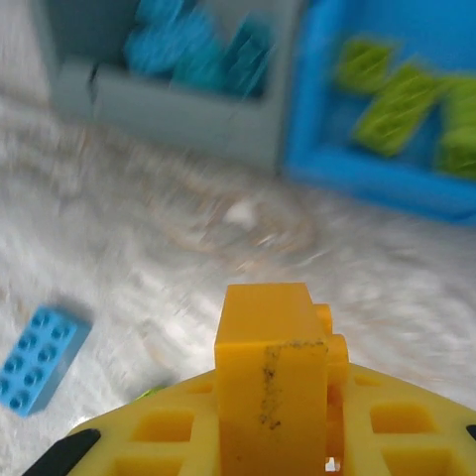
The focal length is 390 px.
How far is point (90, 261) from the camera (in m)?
0.28
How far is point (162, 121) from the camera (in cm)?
23.6
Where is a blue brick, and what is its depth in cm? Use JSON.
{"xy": [39, 361], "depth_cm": 24.3}
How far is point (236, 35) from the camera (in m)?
0.26
